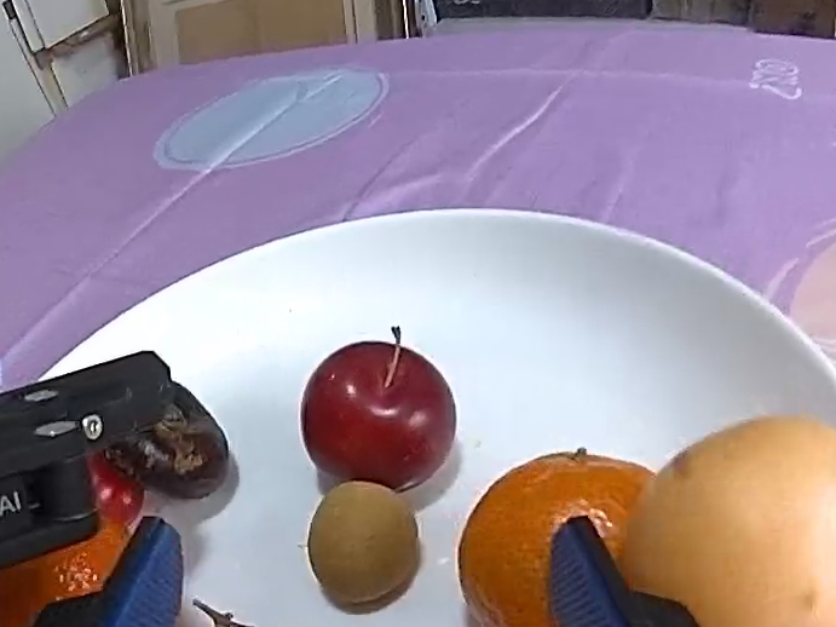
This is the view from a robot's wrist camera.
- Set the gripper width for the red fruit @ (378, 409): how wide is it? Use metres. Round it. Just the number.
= 0.04
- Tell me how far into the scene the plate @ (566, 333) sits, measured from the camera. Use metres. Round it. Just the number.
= 0.23
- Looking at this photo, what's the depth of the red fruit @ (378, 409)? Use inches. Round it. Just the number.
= 7
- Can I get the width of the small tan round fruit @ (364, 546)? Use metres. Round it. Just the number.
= 0.03
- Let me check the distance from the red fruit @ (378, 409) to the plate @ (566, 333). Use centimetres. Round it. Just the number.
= 8
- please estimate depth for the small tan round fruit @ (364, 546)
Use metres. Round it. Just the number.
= 0.17
